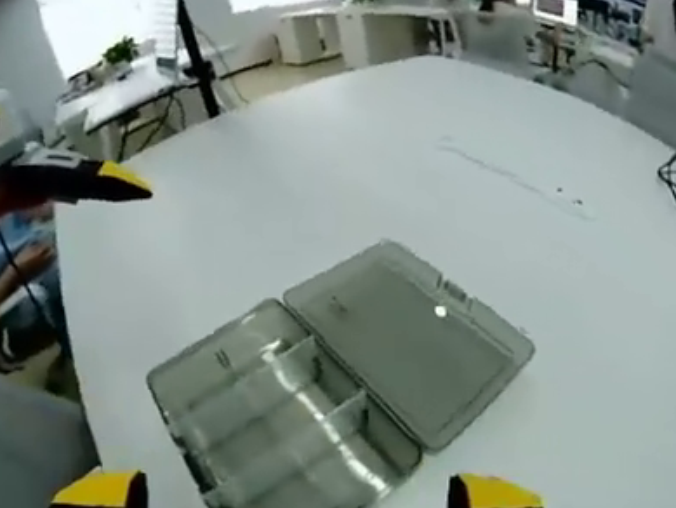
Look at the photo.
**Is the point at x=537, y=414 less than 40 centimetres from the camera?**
Yes.

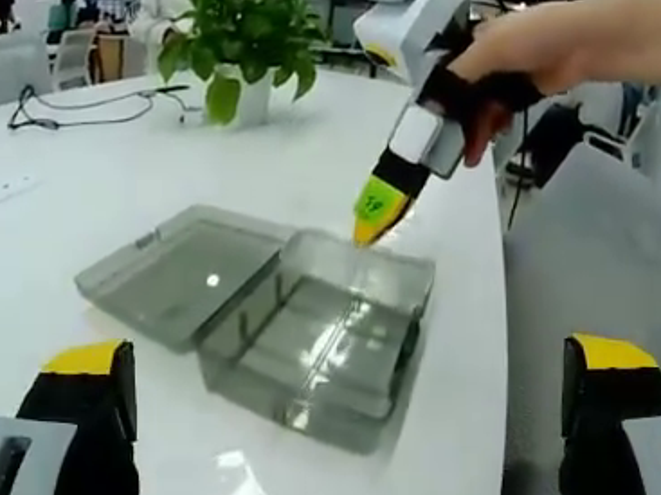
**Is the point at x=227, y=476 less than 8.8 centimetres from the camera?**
No.

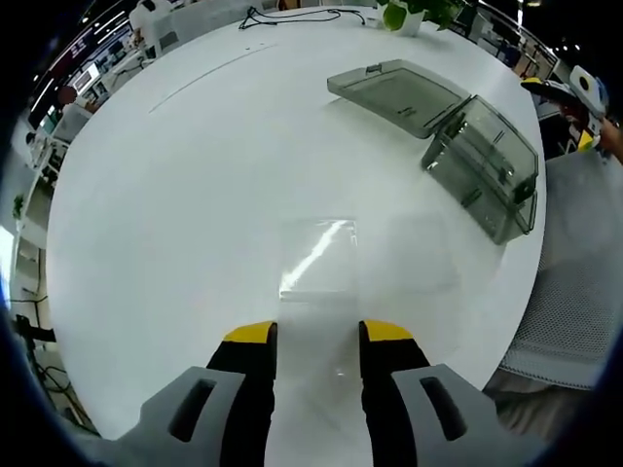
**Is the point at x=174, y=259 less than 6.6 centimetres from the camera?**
No.

